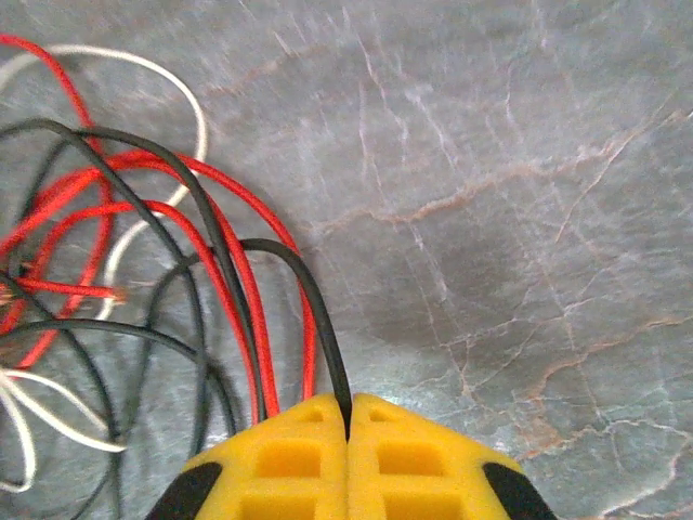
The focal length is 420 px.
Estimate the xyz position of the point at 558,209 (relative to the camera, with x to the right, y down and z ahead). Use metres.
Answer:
(0.055, -0.013, 0.112)

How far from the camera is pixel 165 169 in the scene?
0.437 ft

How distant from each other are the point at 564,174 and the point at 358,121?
5.8cm

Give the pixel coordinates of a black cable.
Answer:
[325, 336]

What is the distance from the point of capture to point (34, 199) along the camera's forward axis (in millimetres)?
150

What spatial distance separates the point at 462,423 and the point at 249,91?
4.65 inches

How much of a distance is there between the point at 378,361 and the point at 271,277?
0.137ft

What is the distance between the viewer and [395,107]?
0.12 m

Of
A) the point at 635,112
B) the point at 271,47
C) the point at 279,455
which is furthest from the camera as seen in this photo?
the point at 271,47

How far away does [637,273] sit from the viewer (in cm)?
10.9

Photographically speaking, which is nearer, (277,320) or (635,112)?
(635,112)

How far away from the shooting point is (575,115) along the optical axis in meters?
0.11

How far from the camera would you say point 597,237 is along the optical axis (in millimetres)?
111

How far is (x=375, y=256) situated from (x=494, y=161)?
1.66 inches

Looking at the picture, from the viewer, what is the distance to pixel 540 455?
0.12m

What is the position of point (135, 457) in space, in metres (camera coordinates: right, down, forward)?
(-0.077, 0.072, 0.150)

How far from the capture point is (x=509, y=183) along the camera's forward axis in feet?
0.38

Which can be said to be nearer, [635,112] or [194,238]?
[635,112]
